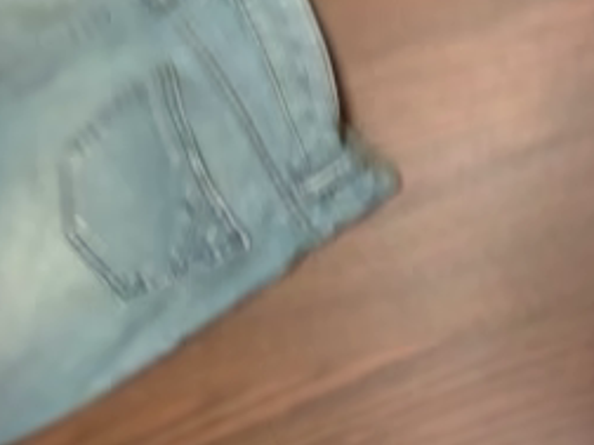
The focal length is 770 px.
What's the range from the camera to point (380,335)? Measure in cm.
46.6 centimeters

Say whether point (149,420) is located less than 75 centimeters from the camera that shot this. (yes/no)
yes

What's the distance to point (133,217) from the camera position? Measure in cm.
51.5 centimeters

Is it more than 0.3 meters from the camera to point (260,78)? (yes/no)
yes

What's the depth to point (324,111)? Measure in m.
0.469 meters

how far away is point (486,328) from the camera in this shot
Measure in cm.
44.7 centimeters

